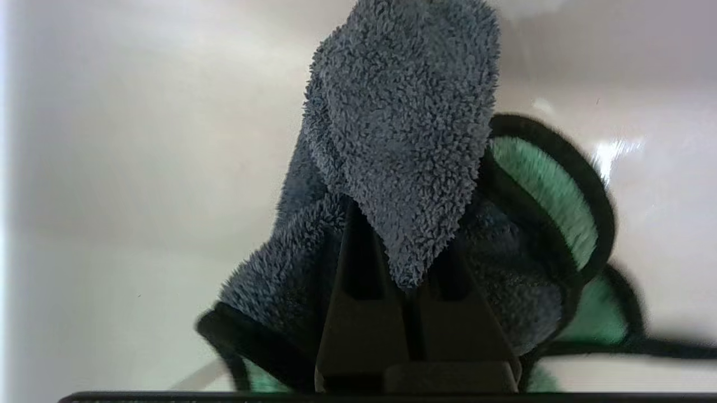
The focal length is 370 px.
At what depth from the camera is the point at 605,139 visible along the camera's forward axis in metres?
0.139

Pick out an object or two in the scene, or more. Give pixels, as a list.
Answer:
- charcoal towel [400,139]

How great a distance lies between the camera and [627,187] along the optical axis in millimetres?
142

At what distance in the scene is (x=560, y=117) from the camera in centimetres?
14.3
